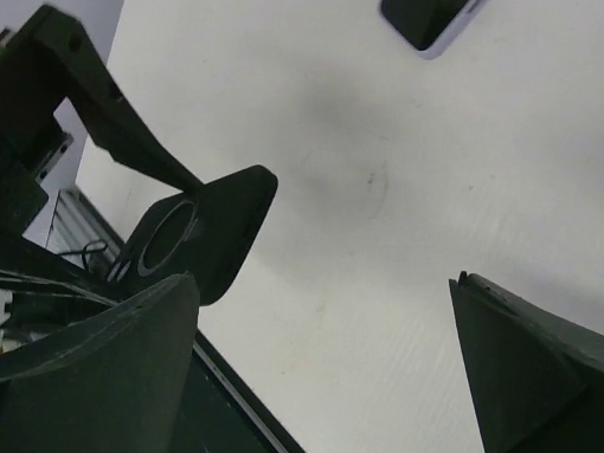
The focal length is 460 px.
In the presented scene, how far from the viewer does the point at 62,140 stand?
0.952 ft

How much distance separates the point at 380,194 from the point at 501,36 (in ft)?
0.458

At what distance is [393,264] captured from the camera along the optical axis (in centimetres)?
34.5

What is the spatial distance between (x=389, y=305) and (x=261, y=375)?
6.42 inches

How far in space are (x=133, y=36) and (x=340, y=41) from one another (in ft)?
1.437

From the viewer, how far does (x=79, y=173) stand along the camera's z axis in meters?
0.807

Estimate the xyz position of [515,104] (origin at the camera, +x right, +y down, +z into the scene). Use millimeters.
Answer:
(140, -80, 292)

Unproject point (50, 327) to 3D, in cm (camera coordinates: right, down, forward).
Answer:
(-33.9, 13.6, 63.7)

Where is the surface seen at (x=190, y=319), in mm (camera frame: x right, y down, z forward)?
(-34, 29, 144)

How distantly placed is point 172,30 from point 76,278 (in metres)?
0.483

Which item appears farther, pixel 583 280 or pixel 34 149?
pixel 34 149

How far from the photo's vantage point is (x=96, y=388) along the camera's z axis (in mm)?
86

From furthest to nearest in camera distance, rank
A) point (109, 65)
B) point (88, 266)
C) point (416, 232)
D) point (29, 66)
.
point (109, 65) → point (88, 266) → point (416, 232) → point (29, 66)

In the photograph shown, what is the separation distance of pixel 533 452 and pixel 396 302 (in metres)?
0.251

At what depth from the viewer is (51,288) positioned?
0.265 meters

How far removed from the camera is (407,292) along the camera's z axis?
334mm

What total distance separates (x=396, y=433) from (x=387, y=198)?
175mm

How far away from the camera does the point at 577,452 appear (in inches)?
2.90

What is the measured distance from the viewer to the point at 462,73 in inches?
12.64

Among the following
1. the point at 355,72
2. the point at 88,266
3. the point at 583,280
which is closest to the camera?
the point at 583,280

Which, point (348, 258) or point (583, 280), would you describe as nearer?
point (583, 280)

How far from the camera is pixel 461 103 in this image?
320 mm

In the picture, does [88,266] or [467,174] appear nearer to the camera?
[467,174]
